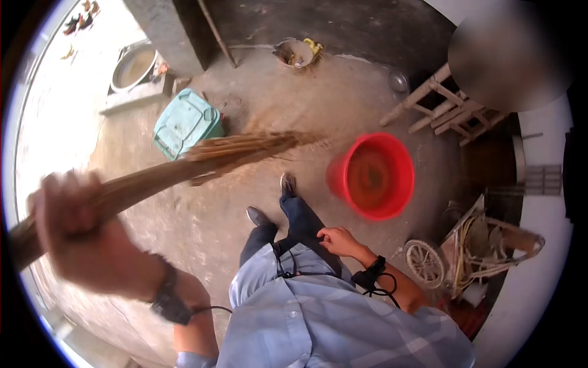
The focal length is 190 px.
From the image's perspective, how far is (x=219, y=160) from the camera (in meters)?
0.26

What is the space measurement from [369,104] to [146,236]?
2353 millimetres

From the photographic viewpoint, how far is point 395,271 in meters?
0.39

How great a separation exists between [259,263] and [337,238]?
0.22m

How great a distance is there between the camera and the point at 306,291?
0.945 ft

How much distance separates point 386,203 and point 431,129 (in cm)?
129.9

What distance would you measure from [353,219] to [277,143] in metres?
1.28

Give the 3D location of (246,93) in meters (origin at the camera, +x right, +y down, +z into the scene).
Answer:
(-0.365, -0.668, 1.405)

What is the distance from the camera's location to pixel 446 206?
1.70m

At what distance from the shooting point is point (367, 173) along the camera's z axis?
114.5cm

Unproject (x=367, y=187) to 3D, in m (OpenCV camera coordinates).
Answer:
(0.495, 0.076, 1.153)

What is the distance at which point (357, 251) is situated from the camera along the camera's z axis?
0.45 metres

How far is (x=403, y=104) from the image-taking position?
3.849 feet

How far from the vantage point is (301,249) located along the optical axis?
19.58 inches

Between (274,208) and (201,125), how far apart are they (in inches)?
31.42

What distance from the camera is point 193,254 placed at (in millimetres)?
1293

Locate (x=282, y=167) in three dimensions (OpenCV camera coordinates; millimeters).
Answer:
(-62, -63, 1424)

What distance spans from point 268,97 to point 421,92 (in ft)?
3.81
